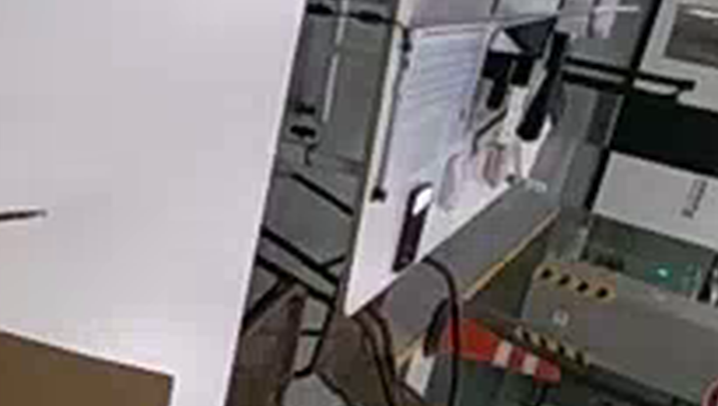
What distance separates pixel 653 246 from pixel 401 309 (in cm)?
640.4

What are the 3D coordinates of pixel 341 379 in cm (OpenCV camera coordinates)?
(-5.5, 49.3, 211.1)

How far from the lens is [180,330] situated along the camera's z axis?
1.797ft

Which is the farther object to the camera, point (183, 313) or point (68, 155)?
point (183, 313)

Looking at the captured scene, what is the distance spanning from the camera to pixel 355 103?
9.302 ft

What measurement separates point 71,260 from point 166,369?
0.156m

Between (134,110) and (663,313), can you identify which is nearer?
(134,110)

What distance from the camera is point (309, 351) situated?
293.9cm

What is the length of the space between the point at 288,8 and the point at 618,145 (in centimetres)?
1014.4

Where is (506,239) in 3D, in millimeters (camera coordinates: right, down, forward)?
(1252, 330, 6933)

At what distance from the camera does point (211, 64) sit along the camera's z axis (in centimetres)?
48.2

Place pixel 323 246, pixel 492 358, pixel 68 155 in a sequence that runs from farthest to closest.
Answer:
pixel 492 358
pixel 323 246
pixel 68 155

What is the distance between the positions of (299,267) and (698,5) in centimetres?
834.7

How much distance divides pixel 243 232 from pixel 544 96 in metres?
0.977

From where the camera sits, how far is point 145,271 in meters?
0.486

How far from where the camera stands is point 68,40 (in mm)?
369

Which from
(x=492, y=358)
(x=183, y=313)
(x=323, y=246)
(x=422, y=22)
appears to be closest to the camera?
(x=183, y=313)

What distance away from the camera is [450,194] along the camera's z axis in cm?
146.2

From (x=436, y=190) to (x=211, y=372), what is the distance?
0.836 m

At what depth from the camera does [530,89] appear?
54.84 inches

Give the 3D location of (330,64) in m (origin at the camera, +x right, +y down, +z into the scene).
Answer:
(-0.095, -0.421, 2.347)

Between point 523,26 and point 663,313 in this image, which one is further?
point 663,313

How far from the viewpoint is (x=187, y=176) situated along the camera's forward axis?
19.51 inches
